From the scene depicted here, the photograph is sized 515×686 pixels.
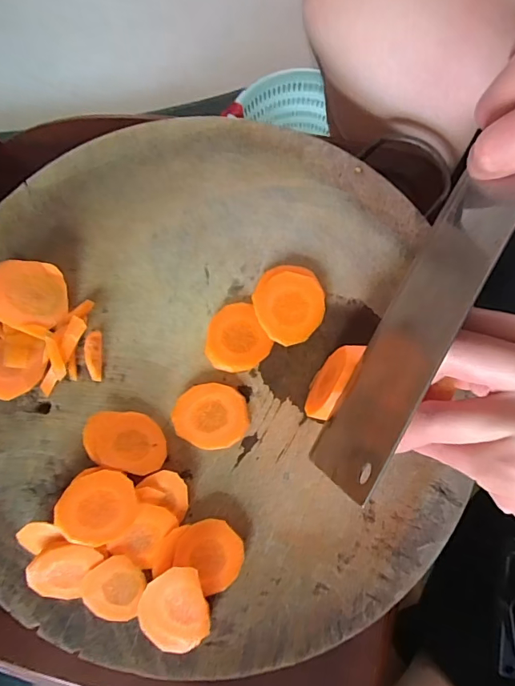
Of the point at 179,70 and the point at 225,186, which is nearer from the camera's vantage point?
the point at 225,186

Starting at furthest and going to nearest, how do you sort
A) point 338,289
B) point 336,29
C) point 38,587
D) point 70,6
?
point 70,6 → point 336,29 → point 338,289 → point 38,587

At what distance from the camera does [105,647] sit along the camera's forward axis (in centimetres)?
24.8

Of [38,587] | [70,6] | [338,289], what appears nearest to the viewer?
[38,587]

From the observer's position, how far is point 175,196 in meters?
0.301

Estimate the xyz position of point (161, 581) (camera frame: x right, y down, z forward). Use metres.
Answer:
(-0.051, 0.126, 0.234)

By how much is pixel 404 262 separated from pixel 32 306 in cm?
23.4

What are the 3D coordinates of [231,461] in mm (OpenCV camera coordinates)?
(-16, 72, 269)

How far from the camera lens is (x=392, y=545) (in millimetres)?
256

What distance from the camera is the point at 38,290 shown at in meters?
0.273

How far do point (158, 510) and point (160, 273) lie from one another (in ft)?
0.480

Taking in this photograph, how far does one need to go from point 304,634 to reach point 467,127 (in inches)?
14.04

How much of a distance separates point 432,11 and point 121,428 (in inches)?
13.49

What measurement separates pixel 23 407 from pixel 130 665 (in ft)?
0.525

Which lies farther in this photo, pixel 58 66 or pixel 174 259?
pixel 58 66

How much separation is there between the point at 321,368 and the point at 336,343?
0.76 inches

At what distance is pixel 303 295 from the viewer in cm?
27.8

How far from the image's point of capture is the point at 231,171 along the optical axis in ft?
0.992

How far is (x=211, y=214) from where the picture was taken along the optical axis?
29.9 centimetres

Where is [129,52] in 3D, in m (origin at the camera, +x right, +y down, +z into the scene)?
(-0.290, -0.660, 1.039)

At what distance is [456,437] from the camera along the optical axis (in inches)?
7.70

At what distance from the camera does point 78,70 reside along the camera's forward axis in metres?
1.030
